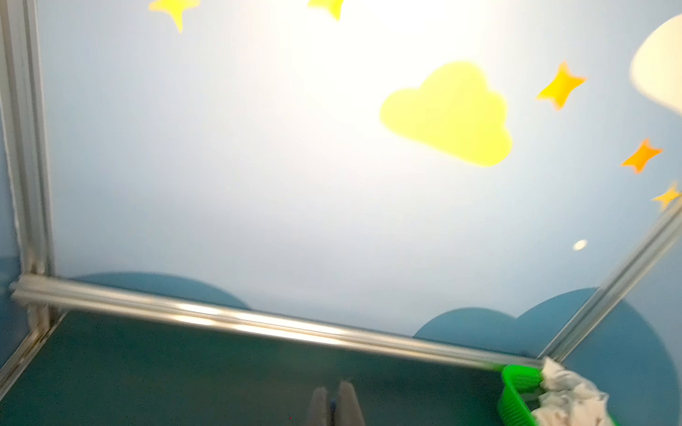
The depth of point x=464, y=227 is 23.7 inches.
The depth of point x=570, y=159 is 21.7 inches.
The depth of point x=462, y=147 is 20.4 inches.
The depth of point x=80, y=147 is 17.4 inches.
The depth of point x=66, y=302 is 19.9 inches.
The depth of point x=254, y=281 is 24.2 inches.
